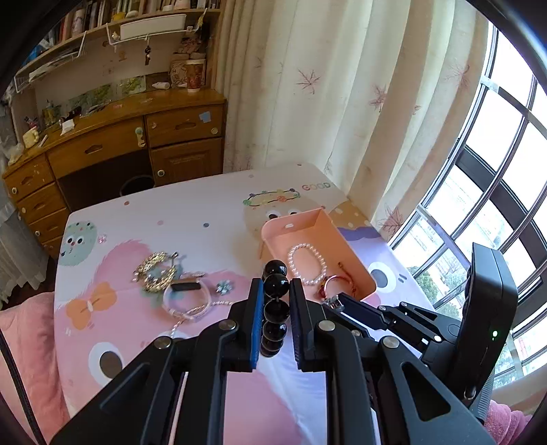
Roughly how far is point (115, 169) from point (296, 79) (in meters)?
0.803

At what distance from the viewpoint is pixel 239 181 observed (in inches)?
18.42

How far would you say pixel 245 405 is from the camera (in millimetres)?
191

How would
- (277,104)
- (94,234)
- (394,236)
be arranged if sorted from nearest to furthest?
(94,234)
(394,236)
(277,104)

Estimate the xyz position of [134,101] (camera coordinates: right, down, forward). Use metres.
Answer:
(-0.643, -0.607, 0.678)

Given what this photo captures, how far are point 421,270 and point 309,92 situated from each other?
0.553m

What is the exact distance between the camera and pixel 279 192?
462mm

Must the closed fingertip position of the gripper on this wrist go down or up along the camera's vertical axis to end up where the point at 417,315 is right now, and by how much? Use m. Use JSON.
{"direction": "down", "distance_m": 0.041}

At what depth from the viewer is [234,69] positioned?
0.593 meters

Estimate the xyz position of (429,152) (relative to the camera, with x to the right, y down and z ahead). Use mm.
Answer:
(261, -133, 258)

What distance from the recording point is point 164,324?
0.792ft

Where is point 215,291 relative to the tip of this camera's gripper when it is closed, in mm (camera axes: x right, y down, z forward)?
(-82, 50, 159)

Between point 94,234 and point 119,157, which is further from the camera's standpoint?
point 119,157

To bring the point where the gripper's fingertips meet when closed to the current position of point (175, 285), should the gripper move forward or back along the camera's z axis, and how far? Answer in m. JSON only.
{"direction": "forward", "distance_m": 0.135}

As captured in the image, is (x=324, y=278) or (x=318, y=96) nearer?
(x=324, y=278)

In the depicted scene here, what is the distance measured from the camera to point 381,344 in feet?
0.208

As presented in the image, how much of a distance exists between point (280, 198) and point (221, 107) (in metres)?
0.589

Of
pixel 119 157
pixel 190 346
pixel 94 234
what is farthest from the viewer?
pixel 119 157

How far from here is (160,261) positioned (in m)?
0.301

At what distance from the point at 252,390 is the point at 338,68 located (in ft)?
2.045

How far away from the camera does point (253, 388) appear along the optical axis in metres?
0.208

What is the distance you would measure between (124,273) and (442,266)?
2.309 feet

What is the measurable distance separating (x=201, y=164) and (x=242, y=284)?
0.780m

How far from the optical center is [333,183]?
0.524 metres

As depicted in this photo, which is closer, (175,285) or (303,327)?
(303,327)

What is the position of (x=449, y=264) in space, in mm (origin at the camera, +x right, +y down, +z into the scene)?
(459, 84, 400)

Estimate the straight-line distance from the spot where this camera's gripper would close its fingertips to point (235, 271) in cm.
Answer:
19.7
